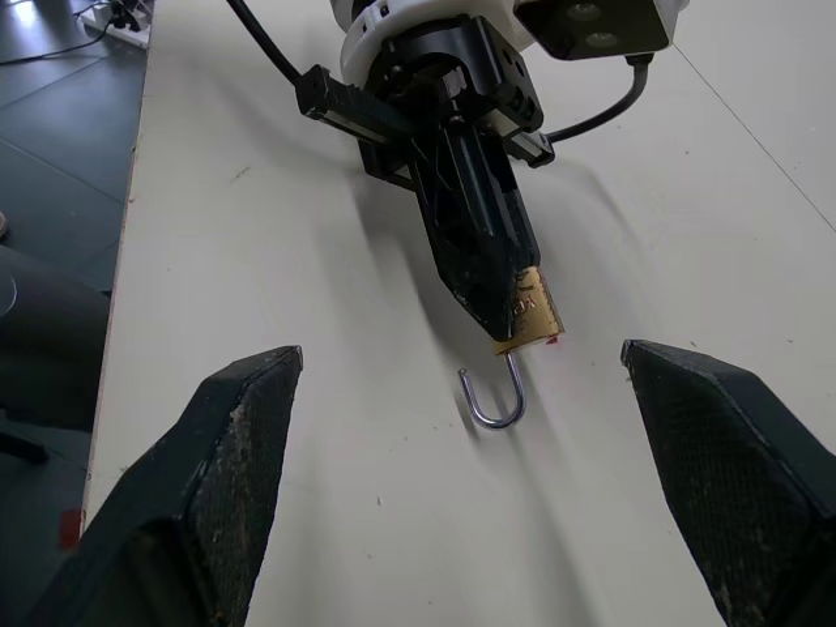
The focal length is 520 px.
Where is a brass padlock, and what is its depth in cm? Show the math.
Pixel: (529, 310)
Opposite edges: (515, 282), (529, 343)
Span in pixels = √((529 - 515)² + (343 - 282)²) = 63 px
Actual span ≈ 2.1 cm
Depth = focal length · actual span / span in pixels = 520 · 2.1 / 63 = 17.3 cm
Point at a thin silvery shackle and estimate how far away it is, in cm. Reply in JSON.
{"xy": [495, 399], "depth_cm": 19.1}
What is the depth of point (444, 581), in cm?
15.4
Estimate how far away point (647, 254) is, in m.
0.258
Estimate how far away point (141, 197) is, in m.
0.210
